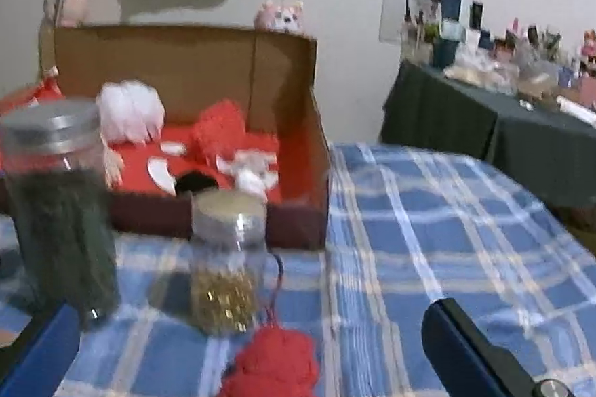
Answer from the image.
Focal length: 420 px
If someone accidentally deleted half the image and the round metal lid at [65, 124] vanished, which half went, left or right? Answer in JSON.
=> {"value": "left"}
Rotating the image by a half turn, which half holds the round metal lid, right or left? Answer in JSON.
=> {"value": "right"}
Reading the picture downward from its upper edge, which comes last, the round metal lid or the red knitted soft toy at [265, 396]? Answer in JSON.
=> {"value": "the red knitted soft toy"}
